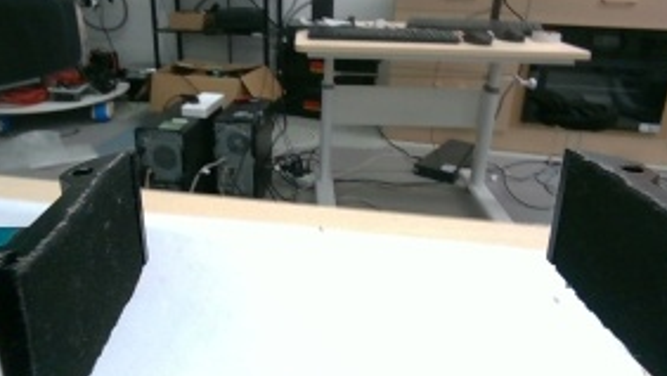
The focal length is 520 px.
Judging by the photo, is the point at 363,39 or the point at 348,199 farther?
the point at 348,199

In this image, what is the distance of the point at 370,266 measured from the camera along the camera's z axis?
1.278 ft

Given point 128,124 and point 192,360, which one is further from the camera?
point 128,124

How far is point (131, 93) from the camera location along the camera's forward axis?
10.628 feet

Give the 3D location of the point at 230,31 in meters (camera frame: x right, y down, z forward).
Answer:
(-0.639, -0.968, 3.096)

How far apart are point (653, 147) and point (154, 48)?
9.075 ft

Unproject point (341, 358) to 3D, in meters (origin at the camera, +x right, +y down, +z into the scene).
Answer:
(0.004, 0.097, 0.301)

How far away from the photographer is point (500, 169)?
244.9 centimetres

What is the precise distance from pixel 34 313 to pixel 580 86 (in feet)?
9.217

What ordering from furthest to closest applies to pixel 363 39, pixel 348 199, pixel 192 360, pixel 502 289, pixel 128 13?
1. pixel 128 13
2. pixel 348 199
3. pixel 363 39
4. pixel 502 289
5. pixel 192 360

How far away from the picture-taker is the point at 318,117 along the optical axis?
10.176 feet

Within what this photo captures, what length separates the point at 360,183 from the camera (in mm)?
2227

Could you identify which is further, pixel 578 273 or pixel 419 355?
pixel 419 355

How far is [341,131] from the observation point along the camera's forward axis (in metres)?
2.880

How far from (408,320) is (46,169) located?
226.6 cm

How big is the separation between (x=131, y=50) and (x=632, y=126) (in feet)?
9.785

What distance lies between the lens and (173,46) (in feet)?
11.100

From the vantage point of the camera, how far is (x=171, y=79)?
2.625 m

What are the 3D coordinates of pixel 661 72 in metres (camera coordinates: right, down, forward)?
(1.510, -0.541, 2.463)

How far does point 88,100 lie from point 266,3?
1159 millimetres

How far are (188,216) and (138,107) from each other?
2.941m

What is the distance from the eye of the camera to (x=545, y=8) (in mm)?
2420

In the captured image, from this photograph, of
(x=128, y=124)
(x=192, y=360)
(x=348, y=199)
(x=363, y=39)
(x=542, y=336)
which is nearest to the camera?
(x=192, y=360)
